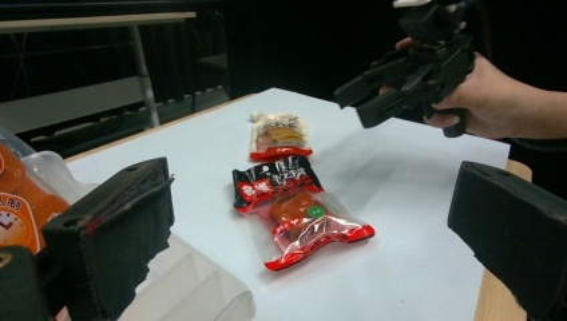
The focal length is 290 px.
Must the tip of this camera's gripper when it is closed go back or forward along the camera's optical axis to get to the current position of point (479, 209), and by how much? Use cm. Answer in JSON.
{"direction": "back", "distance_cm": 3.4}

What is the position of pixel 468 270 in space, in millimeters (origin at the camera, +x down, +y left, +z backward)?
(100, -169, -264)

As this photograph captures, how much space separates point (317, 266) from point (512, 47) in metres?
1.00

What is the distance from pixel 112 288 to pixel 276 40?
1.53 metres

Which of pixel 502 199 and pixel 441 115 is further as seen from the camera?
pixel 441 115

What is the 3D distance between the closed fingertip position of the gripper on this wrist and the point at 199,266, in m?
0.13

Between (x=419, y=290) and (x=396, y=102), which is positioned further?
(x=396, y=102)

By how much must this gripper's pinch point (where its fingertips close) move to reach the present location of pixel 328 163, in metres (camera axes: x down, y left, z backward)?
(-0.004, -0.055, -0.310)

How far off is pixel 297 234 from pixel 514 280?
21.4cm

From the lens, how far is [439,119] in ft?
1.04

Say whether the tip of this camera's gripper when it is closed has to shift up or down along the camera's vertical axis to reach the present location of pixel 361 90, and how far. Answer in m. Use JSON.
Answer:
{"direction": "up", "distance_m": 0.090}

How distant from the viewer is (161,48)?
2.19 metres

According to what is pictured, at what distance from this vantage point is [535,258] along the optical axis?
0.210 ft

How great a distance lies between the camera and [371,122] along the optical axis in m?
0.27

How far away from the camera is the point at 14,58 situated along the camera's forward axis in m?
1.44

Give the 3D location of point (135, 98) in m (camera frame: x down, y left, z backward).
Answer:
(-0.381, 0.895, -1.750)

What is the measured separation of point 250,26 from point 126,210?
160.2cm

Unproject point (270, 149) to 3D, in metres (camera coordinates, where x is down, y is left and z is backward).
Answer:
(-0.018, 0.019, -0.425)

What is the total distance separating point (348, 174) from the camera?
15.69 inches

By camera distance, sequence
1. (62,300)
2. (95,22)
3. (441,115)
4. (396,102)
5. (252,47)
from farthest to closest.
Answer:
(252,47), (95,22), (441,115), (396,102), (62,300)

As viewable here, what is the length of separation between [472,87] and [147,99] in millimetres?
1793

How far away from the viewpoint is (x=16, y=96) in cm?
149.9

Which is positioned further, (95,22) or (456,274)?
(95,22)

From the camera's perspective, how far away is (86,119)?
6.580 ft

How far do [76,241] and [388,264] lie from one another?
26.9 centimetres

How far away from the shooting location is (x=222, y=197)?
0.35 m

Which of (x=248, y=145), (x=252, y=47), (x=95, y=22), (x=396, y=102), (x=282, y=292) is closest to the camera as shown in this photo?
(x=282, y=292)
